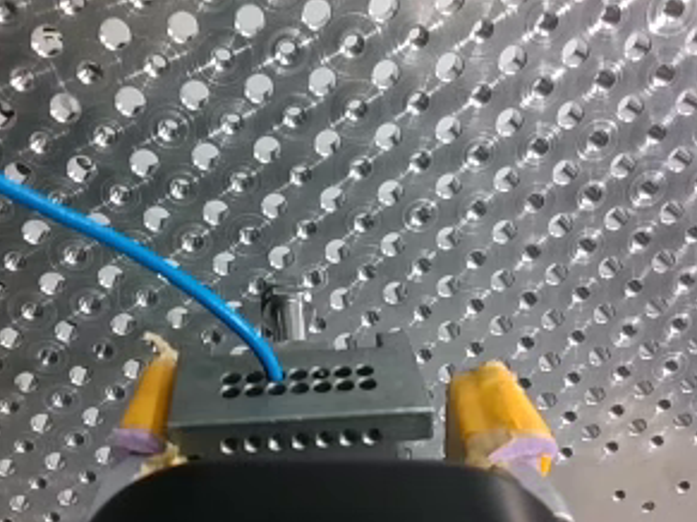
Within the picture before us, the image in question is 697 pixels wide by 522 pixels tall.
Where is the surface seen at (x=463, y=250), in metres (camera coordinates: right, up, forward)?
(0.043, 0.004, 0.271)

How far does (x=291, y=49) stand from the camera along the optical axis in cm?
22.7

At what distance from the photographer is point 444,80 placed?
240 mm

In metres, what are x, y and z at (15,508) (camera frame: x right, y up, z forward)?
(-0.137, -0.102, 0.291)

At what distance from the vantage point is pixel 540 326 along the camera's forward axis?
291 millimetres

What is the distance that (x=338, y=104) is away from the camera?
0.780ft

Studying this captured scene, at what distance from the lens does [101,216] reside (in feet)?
0.799

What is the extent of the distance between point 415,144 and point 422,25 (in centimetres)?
3.9

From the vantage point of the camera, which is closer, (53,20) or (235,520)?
(235,520)

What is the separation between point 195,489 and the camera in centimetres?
8.1

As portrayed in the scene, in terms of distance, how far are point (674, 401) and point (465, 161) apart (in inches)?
6.01

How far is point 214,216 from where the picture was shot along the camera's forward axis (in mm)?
249

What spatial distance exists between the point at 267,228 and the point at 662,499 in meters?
0.235

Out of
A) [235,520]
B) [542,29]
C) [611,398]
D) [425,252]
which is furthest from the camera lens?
[611,398]

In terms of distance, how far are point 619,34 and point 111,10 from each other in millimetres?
161

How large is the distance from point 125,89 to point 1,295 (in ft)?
0.285

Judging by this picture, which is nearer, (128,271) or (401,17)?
(401,17)

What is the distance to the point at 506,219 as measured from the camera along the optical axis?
10.55 inches

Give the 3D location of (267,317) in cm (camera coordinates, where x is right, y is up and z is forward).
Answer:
(-2.9, -2.0, 25.9)

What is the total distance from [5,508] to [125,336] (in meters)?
0.098

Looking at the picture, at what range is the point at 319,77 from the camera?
0.763 ft

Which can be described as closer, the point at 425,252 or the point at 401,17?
the point at 401,17

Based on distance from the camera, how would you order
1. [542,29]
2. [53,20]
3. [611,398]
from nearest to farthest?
[53,20]
[542,29]
[611,398]
